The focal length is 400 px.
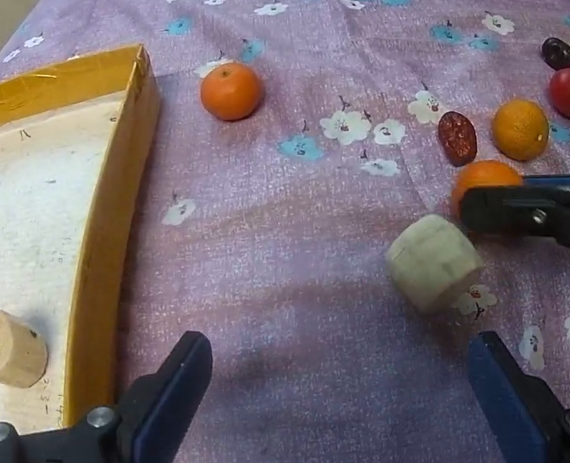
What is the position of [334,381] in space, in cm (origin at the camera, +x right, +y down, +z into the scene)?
(1.8, 5.8, 14.5)

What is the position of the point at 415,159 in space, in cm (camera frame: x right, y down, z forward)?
(6.6, -3.7, 19.1)

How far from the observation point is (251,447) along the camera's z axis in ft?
0.449

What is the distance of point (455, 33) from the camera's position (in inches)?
9.63

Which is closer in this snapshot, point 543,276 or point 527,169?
point 543,276

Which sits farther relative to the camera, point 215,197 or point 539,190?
point 215,197

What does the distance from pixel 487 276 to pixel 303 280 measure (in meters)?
0.080

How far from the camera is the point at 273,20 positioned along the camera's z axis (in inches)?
11.05

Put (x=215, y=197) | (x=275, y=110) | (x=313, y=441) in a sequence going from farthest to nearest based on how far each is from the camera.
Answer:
(x=275, y=110) → (x=215, y=197) → (x=313, y=441)

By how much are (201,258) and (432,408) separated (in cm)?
11.9

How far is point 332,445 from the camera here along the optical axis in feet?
0.435

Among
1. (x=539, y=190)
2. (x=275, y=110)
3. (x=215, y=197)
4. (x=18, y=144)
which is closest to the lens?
(x=539, y=190)

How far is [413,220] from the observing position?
174 millimetres

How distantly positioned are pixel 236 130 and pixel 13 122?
19.6 cm

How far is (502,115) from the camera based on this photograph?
0.171 meters

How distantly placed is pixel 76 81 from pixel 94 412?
0.237m

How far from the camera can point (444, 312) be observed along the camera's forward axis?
15.1 cm

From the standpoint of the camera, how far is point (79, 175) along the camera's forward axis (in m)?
0.221

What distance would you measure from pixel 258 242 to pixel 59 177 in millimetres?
146

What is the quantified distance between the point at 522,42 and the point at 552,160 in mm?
124

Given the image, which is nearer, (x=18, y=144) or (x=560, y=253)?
(x=560, y=253)

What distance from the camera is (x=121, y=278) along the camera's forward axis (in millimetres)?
173

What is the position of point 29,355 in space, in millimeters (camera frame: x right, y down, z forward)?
(-121, 57, 150)
